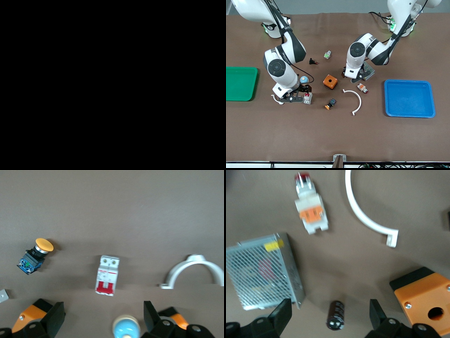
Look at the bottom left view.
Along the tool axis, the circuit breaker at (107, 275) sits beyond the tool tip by 8.8 centimetres.
